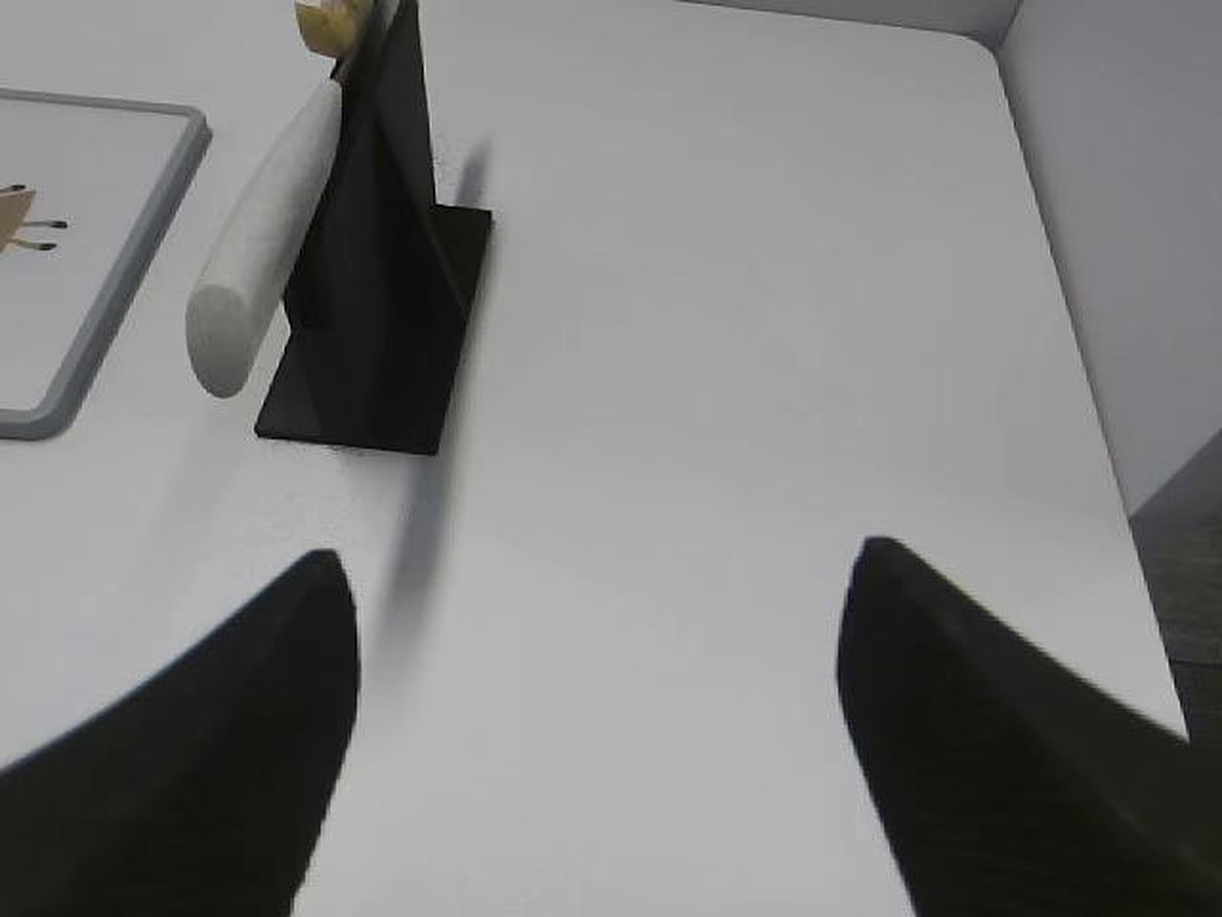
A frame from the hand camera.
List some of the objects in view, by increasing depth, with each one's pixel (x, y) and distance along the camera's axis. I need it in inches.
1. white cylindrical object: [233, 300]; 9.9 in
2. black stand: [380, 291]; 15.4 in
3. gray tray: [90, 188]; 18.6 in

